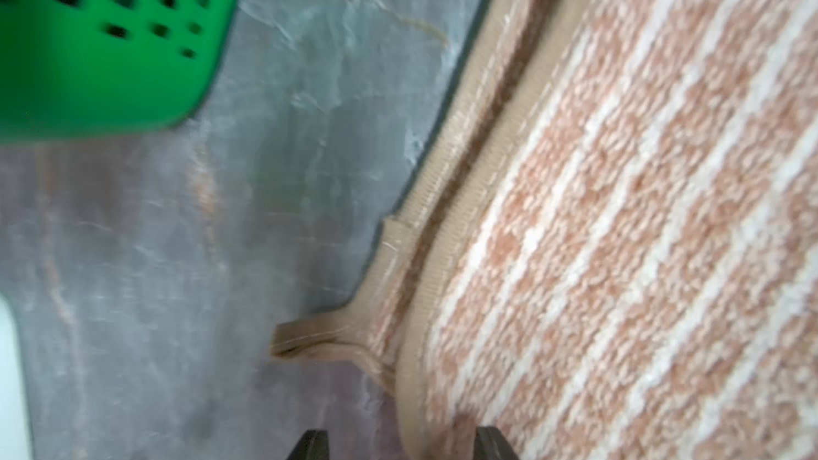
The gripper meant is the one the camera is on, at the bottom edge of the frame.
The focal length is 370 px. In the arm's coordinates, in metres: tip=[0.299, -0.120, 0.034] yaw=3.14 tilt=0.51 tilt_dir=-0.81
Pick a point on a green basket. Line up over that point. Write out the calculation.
Green basket: at (54, 16)
Spot straight below the gripper: (428, 399)
Error right in the image ≈ -0.067 m
Error up in the image ≈ 0.096 m
Image right, in the arm's axes = (cos(yaw), sin(yaw)) = (cos(3.14), sin(3.14)) = (-1.000, 0.002)
Image up, in the arm's axes = (-sin(yaw), cos(yaw)) = (-0.002, -1.000)
Move = error right × image right + error up × image up = -0.067 × (-1.000, 0.002) + 0.096 × (-0.002, -1.000) = (0.067, -0.096) m
New position = tip + move = (0.299, -0.120) + (0.067, -0.096) = (0.366, -0.216) m
Length of the move = √(0.067² + (-0.096)²) = 0.117 m
Lined up to begin with (within 0.02 m)? 0.117 ≥ 0.02, so no
